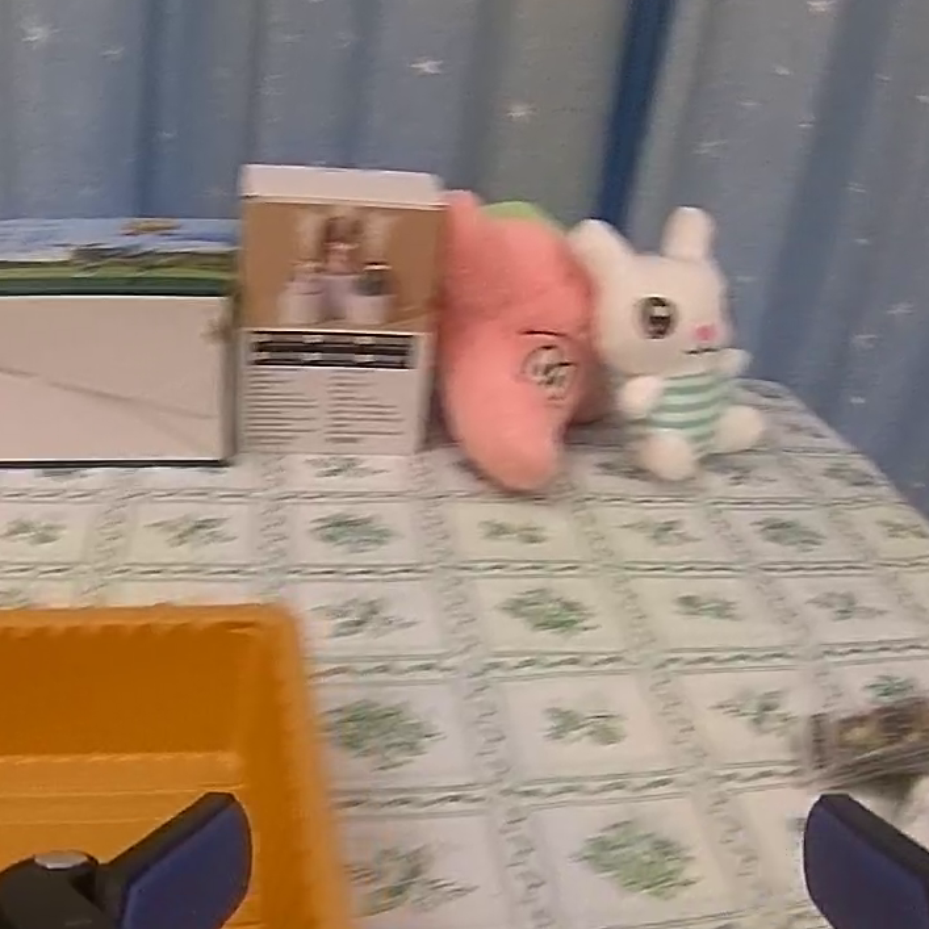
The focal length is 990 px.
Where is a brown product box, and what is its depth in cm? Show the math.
Pixel: (339, 251)
Edge pixels: (240, 308), (431, 312)
Apparent size = sqrt((431 - 240)**2 + (312 - 308)**2) = 191 px
True size ~ 12.8 cm
Depth = focal length * true size / apparent size = 990 * 12.8 / 191 = 66.3 cm
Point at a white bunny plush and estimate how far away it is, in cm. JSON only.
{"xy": [660, 317], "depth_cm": 66.7}
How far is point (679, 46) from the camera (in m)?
0.756
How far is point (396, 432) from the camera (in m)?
0.687
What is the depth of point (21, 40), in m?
0.754
